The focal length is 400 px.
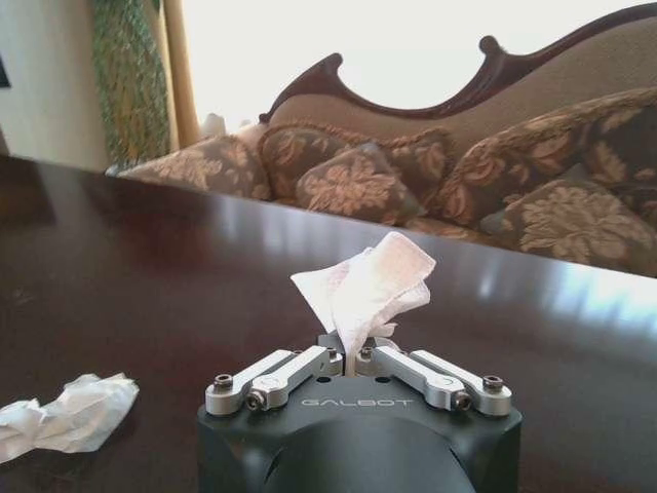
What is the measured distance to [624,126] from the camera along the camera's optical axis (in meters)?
1.10

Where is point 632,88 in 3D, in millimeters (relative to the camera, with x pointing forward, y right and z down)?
(1206, 933, -485)

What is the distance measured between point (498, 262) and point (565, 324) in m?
0.09

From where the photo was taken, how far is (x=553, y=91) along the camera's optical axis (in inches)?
51.49

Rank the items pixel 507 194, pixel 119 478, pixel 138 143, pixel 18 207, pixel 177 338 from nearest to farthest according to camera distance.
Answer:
pixel 119 478 → pixel 177 338 → pixel 18 207 → pixel 507 194 → pixel 138 143

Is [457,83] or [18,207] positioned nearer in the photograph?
[18,207]

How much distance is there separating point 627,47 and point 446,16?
1.894ft

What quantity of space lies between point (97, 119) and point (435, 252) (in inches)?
109.82

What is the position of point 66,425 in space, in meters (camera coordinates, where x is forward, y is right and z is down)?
(0.194, -0.126, 0.086)

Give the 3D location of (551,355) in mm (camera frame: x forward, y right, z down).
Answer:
(266, 151, 71)

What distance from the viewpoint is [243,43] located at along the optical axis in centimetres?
222.7

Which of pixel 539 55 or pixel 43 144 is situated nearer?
pixel 539 55

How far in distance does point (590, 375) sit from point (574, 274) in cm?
13.0

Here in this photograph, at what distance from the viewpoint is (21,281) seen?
325 millimetres

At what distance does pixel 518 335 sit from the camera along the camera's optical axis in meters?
0.28

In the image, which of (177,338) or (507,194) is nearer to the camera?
(177,338)

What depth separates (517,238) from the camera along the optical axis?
1.11 m

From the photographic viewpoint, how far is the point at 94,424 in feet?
0.65

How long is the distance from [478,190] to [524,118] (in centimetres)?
32.2

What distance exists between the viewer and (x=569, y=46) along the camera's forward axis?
4.209ft

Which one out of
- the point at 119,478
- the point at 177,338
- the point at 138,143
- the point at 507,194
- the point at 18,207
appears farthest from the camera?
the point at 138,143

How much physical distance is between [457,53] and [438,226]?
666 millimetres

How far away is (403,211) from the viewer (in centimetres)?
123.6
